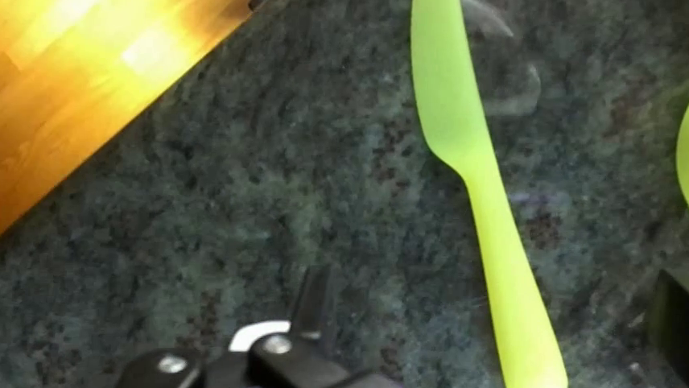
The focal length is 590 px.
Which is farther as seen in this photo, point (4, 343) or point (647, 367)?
point (4, 343)

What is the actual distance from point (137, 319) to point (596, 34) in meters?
0.203

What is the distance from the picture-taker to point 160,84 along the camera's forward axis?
117.7 centimetres

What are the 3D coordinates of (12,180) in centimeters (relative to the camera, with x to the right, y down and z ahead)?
(-66.7, -2.5, 123.9)

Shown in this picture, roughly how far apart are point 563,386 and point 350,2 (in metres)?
0.161

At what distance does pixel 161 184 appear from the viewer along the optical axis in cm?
23.1

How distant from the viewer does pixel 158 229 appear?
233mm

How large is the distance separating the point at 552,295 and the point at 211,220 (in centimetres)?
13.2

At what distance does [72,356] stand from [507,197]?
0.183m

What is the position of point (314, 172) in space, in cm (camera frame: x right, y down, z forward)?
(-1.1, -0.8, 22.3)

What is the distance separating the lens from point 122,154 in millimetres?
233

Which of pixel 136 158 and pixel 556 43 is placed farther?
pixel 136 158

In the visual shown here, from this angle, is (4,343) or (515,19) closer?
(515,19)

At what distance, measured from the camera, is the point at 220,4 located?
114.4 cm

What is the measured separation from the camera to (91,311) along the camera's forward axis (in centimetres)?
23.9

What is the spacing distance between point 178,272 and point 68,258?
4.4 centimetres

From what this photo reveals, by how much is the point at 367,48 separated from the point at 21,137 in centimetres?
120.0

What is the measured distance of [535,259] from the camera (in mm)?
215

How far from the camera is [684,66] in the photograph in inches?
8.00

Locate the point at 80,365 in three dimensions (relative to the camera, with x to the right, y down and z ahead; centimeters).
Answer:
(-10.6, 6.9, 24.1)

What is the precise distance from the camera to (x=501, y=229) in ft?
0.696
